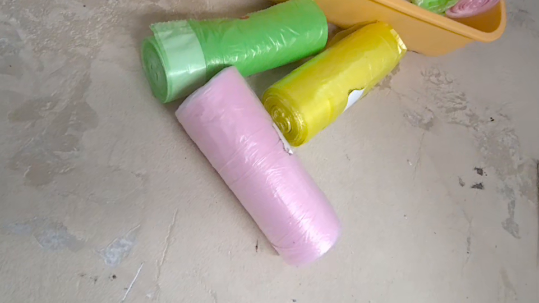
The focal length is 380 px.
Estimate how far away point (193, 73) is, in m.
0.249
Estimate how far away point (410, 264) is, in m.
0.343
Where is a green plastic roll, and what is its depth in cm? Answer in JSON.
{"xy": [190, 48], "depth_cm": 24.6}
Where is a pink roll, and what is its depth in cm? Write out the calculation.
Pixel: (224, 116)
Edges: (201, 86), (322, 254)
Size in pixels = √((322 - 201)² + (254 - 86)²) = 207 px
Physical size ≈ 13.0 cm
Distance = focal length × physical size / size in pixels = 380 × 13.0 / 207 = 23.9 cm
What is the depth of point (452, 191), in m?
0.391
